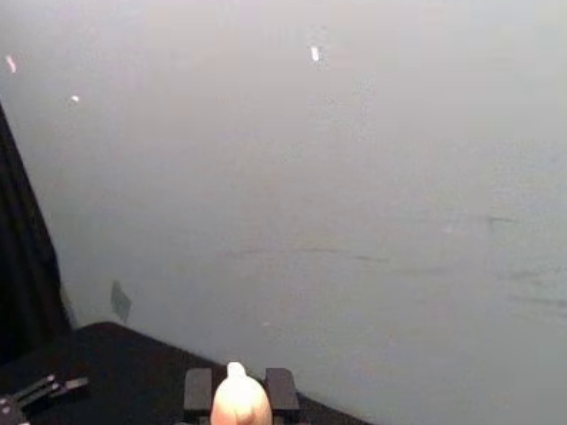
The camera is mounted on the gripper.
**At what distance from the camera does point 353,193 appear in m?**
0.493 meters.

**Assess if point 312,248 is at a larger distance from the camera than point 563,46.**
Yes.

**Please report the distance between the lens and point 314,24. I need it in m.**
0.460 meters.

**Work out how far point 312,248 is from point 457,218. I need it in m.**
0.155 meters.

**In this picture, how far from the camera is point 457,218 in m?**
0.436 meters.

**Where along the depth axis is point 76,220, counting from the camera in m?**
0.886 meters.

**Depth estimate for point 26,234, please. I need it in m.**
0.957 meters.

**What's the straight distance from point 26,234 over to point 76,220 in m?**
0.142 meters.

